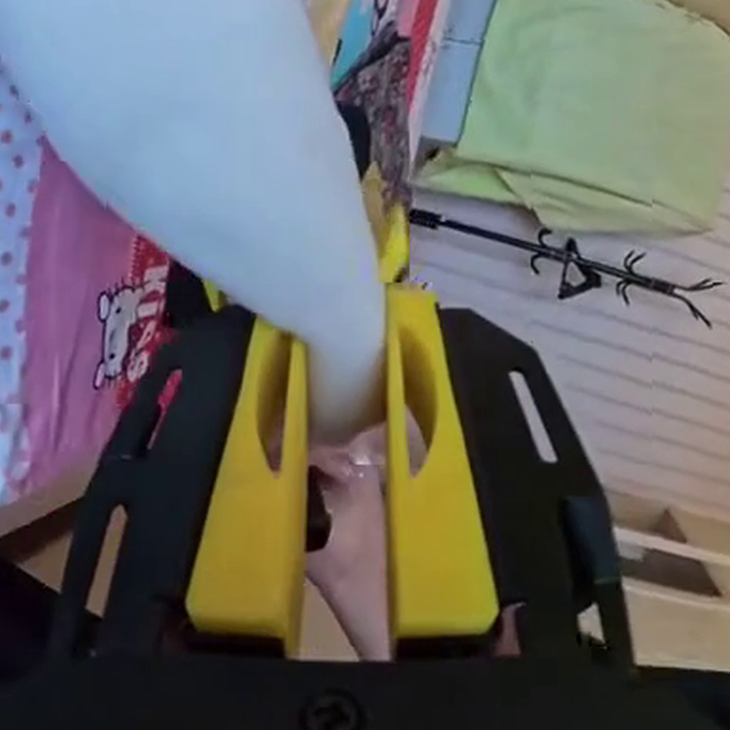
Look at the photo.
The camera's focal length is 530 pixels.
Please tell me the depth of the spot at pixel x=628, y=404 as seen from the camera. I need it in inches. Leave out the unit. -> 96.9
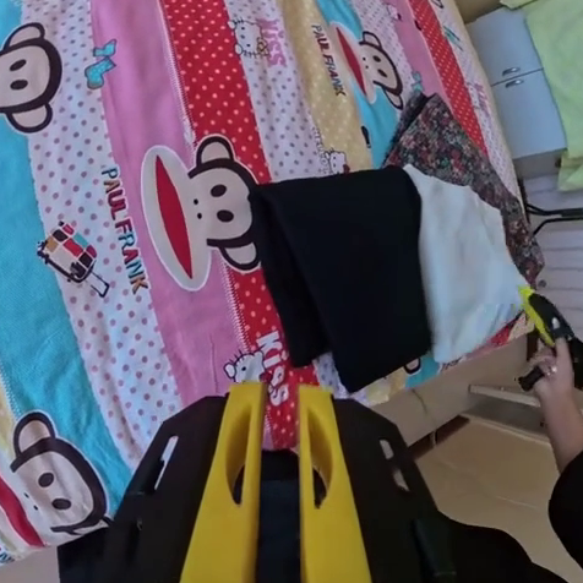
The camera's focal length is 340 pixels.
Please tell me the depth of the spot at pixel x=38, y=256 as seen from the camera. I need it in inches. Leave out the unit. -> 14.8
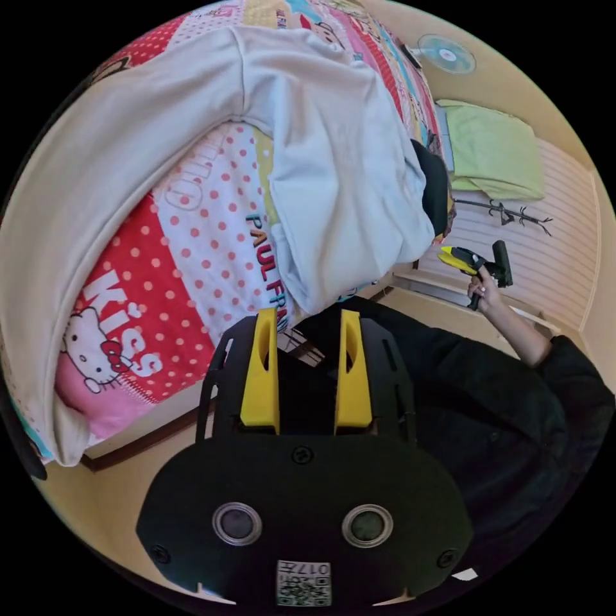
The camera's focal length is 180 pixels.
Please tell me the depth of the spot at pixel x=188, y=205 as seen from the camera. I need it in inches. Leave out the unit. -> 4.9
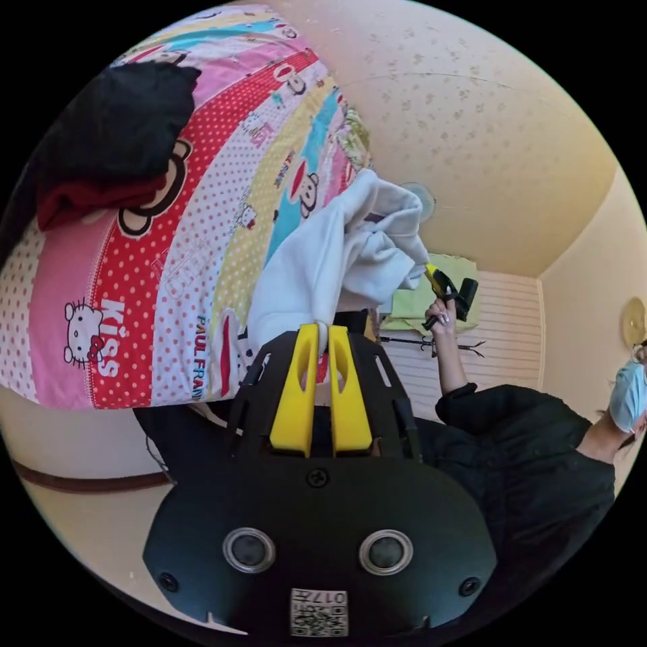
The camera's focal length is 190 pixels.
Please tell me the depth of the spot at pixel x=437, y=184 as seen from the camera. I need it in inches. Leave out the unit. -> 48.4
